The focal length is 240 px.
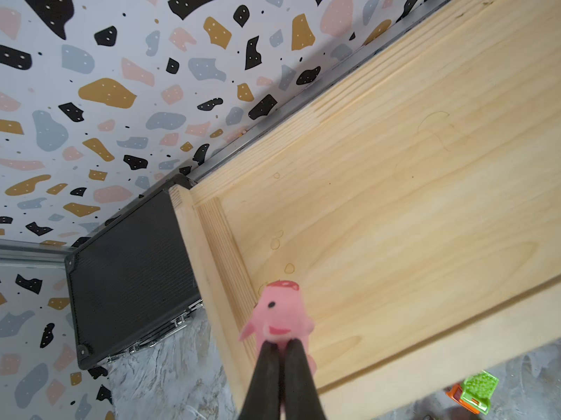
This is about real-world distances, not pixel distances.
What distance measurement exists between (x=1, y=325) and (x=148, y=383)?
0.872 feet

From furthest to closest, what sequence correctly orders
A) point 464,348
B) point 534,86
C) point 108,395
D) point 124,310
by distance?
point 108,395, point 124,310, point 534,86, point 464,348

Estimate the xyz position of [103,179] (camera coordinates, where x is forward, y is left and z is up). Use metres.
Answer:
(0.430, 0.318, 0.051)

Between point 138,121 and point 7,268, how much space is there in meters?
0.378

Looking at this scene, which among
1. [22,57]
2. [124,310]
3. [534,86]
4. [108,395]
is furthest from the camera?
[108,395]

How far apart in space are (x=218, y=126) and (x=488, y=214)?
0.424 metres

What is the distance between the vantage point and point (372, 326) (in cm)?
13.5

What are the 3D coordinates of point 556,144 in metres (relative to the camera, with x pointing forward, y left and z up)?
(0.129, -0.150, 0.033)

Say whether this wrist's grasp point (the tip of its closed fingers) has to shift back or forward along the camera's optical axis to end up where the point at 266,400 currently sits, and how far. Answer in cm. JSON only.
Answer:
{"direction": "back", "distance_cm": 3.1}

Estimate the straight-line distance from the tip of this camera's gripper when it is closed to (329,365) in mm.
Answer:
63

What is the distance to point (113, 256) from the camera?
1.373 ft

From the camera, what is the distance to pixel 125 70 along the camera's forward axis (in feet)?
1.030

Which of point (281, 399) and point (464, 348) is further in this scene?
point (464, 348)

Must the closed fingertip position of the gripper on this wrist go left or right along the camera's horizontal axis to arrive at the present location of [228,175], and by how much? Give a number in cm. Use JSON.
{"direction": "left", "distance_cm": 4.2}

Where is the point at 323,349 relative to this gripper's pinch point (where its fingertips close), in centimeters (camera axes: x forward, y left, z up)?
(4.7, -2.5, -2.6)

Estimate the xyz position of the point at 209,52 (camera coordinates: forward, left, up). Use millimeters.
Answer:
(343, 101, 209)

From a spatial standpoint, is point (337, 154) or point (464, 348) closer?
point (464, 348)

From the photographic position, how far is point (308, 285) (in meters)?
0.152

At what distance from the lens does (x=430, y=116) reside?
0.154 meters

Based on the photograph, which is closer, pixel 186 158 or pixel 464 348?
pixel 464 348

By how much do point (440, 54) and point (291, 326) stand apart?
18.8 cm

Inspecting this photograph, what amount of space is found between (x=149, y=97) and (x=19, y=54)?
0.128 m

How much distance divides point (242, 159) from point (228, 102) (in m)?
0.274

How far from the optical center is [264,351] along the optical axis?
0.280ft

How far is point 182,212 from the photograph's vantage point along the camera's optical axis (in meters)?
0.181

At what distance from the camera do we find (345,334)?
139 mm

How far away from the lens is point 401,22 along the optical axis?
1.407ft
